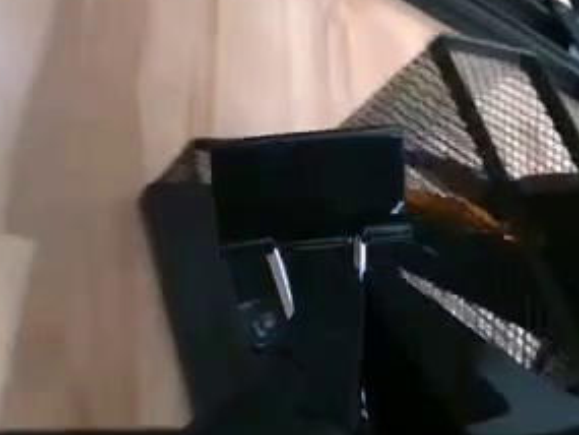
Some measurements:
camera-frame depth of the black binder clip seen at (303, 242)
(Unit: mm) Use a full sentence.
The range from the camera to the black binder clip seen at (303, 242) is 114 mm.
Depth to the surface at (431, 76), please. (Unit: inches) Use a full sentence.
The camera sees the surface at (431, 76) at a depth of 7 in.
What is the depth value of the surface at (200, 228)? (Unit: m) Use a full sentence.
Measured from the camera, the surface at (200, 228) is 0.21 m away.
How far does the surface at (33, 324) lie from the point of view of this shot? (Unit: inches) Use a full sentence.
Along the camera's viewing axis, the surface at (33, 324) is 7 in out.
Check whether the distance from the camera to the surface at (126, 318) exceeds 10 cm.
Yes
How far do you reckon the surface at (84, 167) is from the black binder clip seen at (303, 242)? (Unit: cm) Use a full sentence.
The 3D distance between the surface at (84, 167) and the black binder clip seen at (303, 242) comes to 12 cm.
